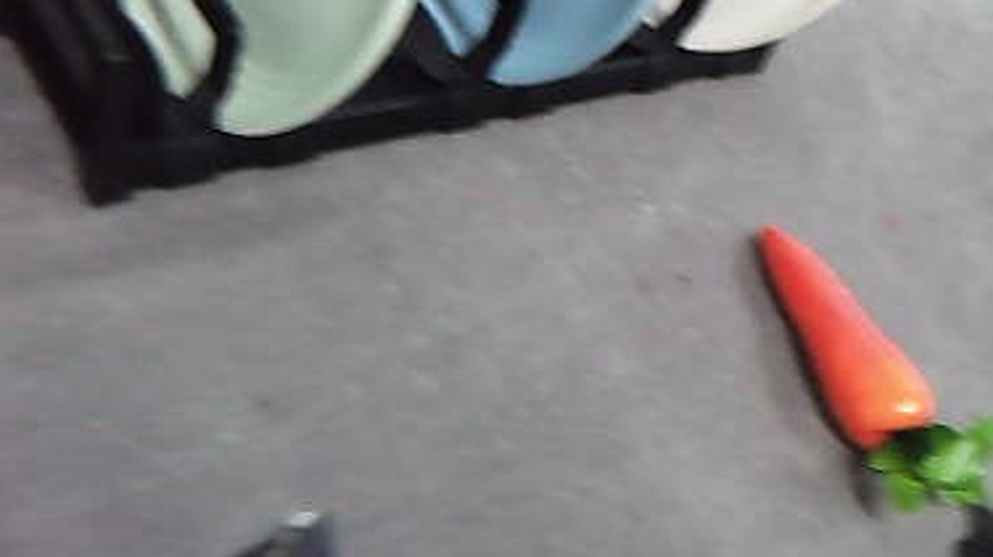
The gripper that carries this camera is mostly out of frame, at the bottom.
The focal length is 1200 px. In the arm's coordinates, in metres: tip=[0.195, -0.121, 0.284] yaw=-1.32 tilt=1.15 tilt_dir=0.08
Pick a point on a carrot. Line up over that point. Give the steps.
Carrot: at (878, 397)
Spot straight below the gripper: below the picture
Error right in the picture ≈ 0.205 m
Error up in the picture ≈ 0.274 m
Picture right, in the arm's axes = (cos(yaw), sin(yaw)) = (cos(-1.32), sin(-1.32)) = (0.248, -0.969)
Picture up, in the arm's axes = (-sin(yaw), cos(yaw)) = (0.969, 0.248)
Move = error right × picture right + error up × picture up = 0.205 × (0.248, -0.969) + 0.274 × (0.969, 0.248) = (0.316, -0.131) m
New position = tip + move = (0.195, -0.121) + (0.316, -0.131) = (0.511, -0.252) m
Length of the move = √(0.316² + (-0.131)²) = 0.342 m
Lined up to begin with (within 0.02 m)? 0.342 ≥ 0.02, so no
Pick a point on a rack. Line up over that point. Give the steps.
Rack: at (138, 135)
Spot straight below the gripper: below the picture
Error right in the picture ≈ -0.125 m
Error up in the picture ≈ 0.316 m
Picture right, in the arm's axes = (cos(yaw), sin(yaw)) = (cos(-1.32), sin(-1.32)) = (0.248, -0.969)
Picture up, in the arm's axes = (-sin(yaw), cos(yaw)) = (0.969, 0.248)
Move = error right × picture right + error up × picture up = -0.125 × (0.248, -0.969) + 0.316 × (0.969, 0.248) = (0.275, 0.199) m
New position = tip + move = (0.195, -0.121) + (0.275, 0.199) = (0.470, 0.078) m
Length of the move = √(0.275² + 0.199²) = 0.339 m
Lined up to begin with (within 0.02 m)? 0.339 ≥ 0.02, so no
